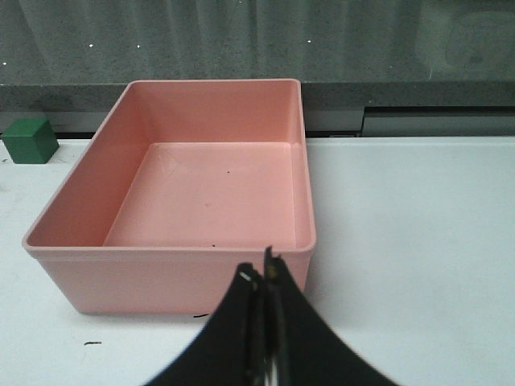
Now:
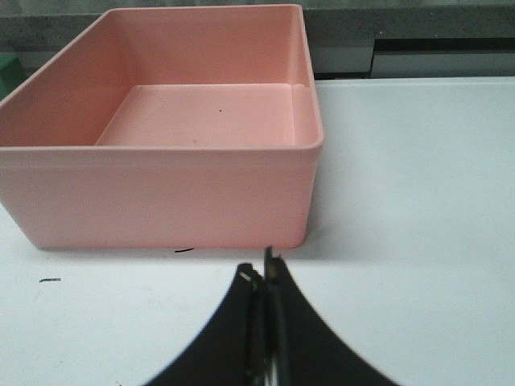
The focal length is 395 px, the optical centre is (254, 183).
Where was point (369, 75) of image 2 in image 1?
[361, 133]
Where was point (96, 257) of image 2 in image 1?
[128, 321]
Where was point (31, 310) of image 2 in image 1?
[80, 370]
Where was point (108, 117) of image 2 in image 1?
[130, 179]
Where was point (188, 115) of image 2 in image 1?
[200, 176]
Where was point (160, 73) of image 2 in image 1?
[174, 133]
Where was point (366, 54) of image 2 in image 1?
[357, 116]
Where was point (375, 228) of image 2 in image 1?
[360, 295]
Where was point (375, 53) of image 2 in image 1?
[365, 116]
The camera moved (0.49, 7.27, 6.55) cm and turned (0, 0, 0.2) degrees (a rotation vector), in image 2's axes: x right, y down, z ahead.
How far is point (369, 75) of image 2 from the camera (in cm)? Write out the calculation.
Match in image 1: (361, 133)
Lens distortion: small
Without the rotation = (361, 133) rotated by (0, 0, -0.2) degrees = (361, 133)
Disparity in y = 133 - 75 = 58 px
Pixels from centre = 133 - 183 = -50 px
Depth = (focal length · move down - pixels from centre · move ahead) / disparity = (395 · 7.27 - (-50) · 6.55) / 58 = (2871.65 - (-327.5)) / 58 = 3199.15 / 58 = 55.2 cm
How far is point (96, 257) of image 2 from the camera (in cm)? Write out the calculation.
Match in image 1: (128, 321)
Lens distortion: small
Without the rotation = (128, 321) rotated by (0, 0, -0.2) degrees = (128, 321)
Disparity in y = 321 - 257 = 64 px
Pixels from centre = 321 - 183 = 138 px
Depth = (focal length · move down - pixels from centre · move ahead) / disparity = (395 · 7.27 - 138 · 6.55) / 64 = (2871.65 - 903.9) / 64 = 1967.75 / 64 = 30.7 cm
